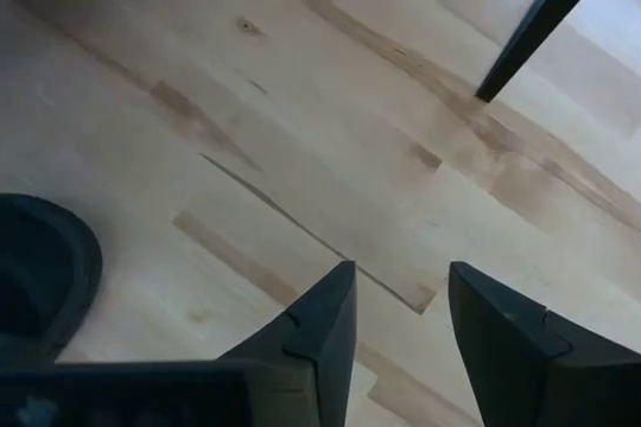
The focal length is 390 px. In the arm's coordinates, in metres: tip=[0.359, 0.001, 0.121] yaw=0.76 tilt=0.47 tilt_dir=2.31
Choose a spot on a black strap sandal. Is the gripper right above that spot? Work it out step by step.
Black strap sandal: at (49, 249)
Where the gripper would land: (390, 268)
Gap right in the image: about -0.184 m
Gap up in the image: about 0.009 m
Image right, in the arm's axes = (cos(yaw), sin(yaw)) = (cos(0.76), sin(0.76)) = (0.725, 0.689)
Image up, in the arm's axes = (-sin(yaw), cos(yaw)) = (-0.689, 0.725)
Move = gap right * image right + gap up * image up = -0.184 * (0.725, 0.689) + 0.009 * (-0.689, 0.725) = (-0.140, -0.120) m
Target = tip + move = (0.359, 0.001) + (-0.140, -0.120) = (0.219, -0.119) m
Length of the move = sqrt((-0.140)^2 + (-0.120)^2) = 0.184 m
Lined up (within 0.02 m)? 0.184 >= 0.02, so no
